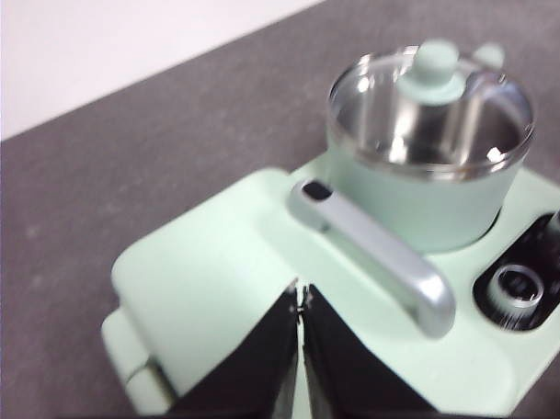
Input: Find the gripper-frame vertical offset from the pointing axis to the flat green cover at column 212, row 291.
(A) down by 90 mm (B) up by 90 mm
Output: (A) down by 90 mm
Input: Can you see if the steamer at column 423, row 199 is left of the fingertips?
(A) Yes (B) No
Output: (B) No
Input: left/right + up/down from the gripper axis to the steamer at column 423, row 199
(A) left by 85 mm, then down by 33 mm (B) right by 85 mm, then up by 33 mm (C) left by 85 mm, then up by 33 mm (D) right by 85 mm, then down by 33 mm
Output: (D) right by 85 mm, then down by 33 mm
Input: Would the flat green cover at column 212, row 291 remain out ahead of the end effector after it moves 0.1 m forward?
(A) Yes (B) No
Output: (A) Yes
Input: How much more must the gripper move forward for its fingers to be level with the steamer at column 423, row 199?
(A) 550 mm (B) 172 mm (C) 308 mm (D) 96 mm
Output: (B) 172 mm
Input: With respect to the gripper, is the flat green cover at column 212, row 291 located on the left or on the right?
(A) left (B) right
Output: (A) left
